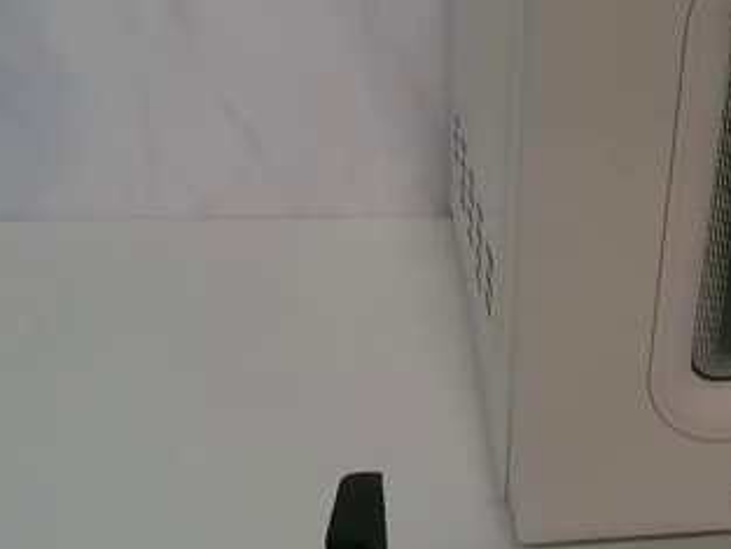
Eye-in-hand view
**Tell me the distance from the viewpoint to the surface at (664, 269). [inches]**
10.5 inches.

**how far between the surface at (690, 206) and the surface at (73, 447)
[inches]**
10.3 inches.

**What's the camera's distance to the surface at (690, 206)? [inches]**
10.1 inches.

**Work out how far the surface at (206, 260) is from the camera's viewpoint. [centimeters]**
52.5 centimeters.

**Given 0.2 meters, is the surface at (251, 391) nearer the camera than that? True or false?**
False.

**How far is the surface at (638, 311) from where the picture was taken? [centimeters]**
27.2 centimeters.

